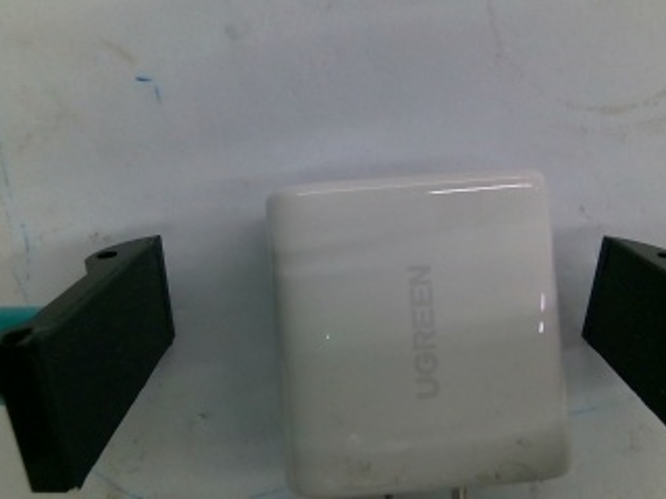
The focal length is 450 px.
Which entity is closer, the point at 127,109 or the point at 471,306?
the point at 471,306

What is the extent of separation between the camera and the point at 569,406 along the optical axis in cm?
9.6

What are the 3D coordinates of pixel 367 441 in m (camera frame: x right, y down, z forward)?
(0.005, 0.029, 0.068)

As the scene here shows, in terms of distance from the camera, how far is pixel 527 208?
0.232 ft

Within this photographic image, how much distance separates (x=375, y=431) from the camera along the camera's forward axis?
6.8cm

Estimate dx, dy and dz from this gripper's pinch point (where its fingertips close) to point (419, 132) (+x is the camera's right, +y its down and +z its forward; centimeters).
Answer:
(0.8, -3.3, -1.5)

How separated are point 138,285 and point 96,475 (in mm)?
48

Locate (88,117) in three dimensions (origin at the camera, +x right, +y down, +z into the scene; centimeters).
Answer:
(-5.3, -2.9, 9.8)

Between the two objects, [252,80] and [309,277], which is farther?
[252,80]

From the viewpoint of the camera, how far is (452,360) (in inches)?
2.72

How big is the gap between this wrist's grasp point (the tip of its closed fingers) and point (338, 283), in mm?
45

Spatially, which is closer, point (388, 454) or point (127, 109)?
point (388, 454)

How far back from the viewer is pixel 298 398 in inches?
2.73

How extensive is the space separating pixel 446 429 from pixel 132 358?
2.01 inches

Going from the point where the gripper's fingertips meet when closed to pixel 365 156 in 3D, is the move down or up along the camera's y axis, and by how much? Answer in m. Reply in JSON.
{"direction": "up", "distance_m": 0.028}

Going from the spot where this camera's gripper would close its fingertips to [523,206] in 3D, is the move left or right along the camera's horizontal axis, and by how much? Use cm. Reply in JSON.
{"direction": "right", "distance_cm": 1.9}

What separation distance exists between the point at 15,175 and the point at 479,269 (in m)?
0.097

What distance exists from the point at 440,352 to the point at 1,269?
92mm

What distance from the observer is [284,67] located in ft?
0.324

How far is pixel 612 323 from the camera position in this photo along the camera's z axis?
0.264 feet

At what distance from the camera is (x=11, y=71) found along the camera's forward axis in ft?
0.324

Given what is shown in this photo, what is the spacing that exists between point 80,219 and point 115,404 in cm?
4.7

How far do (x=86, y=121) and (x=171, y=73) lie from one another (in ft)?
0.070

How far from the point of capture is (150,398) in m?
0.096

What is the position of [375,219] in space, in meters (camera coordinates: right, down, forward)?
(0.007, -0.005, 0.071)
